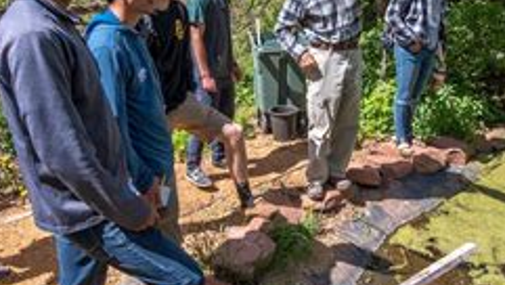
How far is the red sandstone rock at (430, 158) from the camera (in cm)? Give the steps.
Edges: (413, 160), (448, 160)
Actual span ~ 28.7 cm
Span in the image = 448 - 413 = 35 px
Focal length ~ 530 px
Depth = focal length * actual span / span in the image = 530 * 28.7 / 35 = 434.6 cm
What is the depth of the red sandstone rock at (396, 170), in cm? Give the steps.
Edges: (381, 168), (412, 168)
Actual span ~ 24.2 cm
Span in the image = 412 - 381 = 31 px
Depth = focal length * actual span / span in the image = 530 * 24.2 / 31 = 413.7 cm
